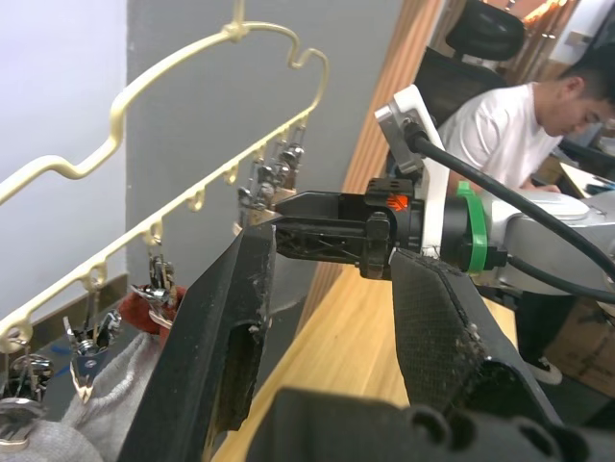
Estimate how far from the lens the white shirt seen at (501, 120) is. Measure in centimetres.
About 94.5 cm from the camera.
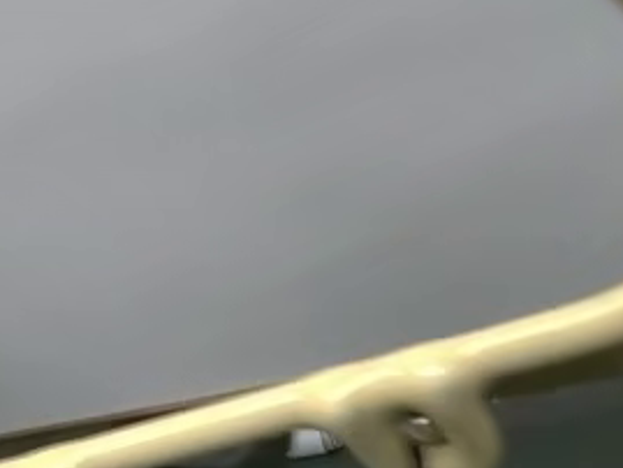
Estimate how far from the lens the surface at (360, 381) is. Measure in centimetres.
About 10.7 cm from the camera.
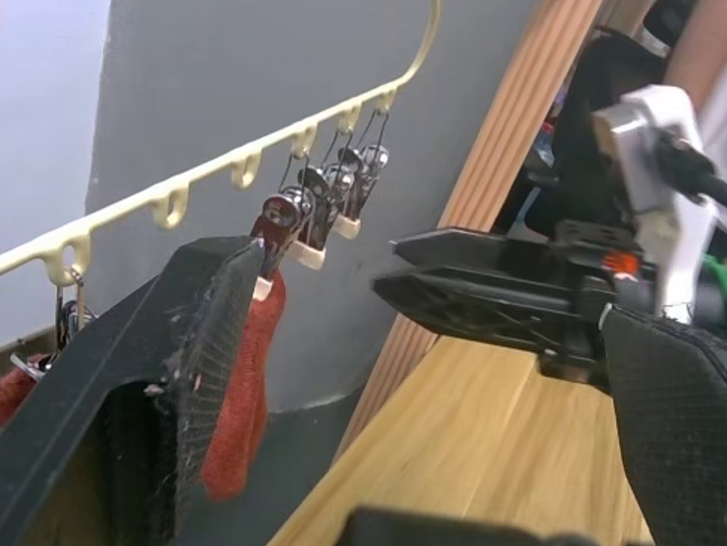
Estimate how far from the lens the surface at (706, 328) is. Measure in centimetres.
About 21.6 cm from the camera.
